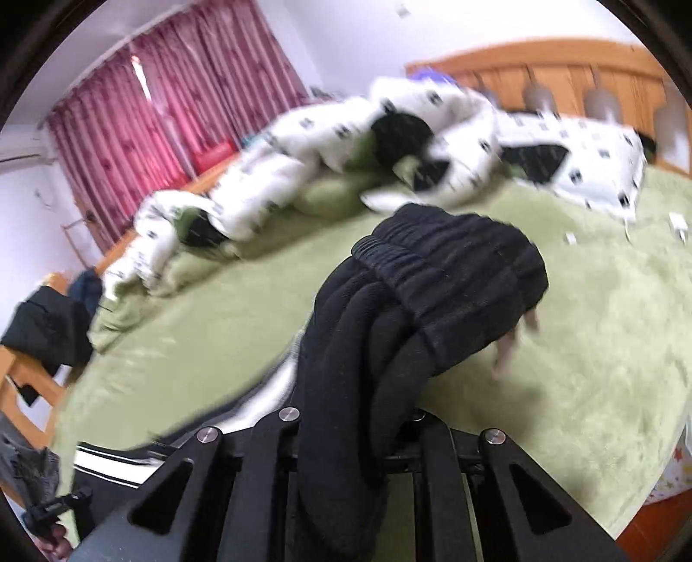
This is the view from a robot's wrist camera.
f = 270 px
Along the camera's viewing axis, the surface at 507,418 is 174 mm out.
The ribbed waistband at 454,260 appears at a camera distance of 88 mm.
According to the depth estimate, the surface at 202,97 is 1516 mm from the camera.
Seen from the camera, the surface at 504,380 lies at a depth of 200 mm.
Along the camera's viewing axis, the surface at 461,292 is 82 mm out.
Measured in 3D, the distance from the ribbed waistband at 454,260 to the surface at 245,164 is 625 mm.
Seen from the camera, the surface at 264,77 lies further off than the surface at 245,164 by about 1092 mm.
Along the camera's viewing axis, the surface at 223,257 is 675 mm out.
